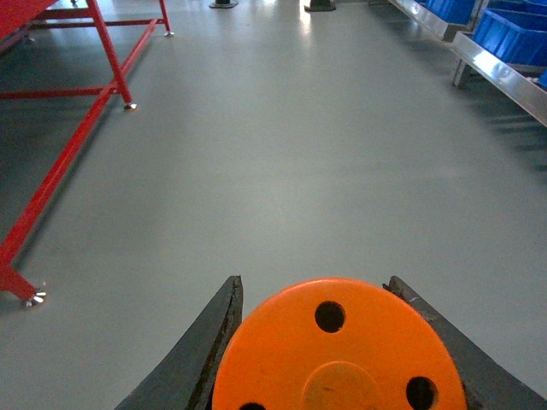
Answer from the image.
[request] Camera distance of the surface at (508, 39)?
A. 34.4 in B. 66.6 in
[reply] B
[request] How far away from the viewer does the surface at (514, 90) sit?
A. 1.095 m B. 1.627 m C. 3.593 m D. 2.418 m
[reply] B
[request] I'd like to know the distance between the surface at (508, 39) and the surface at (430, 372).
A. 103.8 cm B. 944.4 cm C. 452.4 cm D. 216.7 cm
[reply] D
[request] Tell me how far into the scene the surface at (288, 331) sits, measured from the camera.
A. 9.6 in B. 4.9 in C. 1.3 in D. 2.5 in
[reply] D
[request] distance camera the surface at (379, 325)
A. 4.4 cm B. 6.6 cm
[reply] B
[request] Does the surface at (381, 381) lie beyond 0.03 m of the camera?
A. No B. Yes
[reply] B
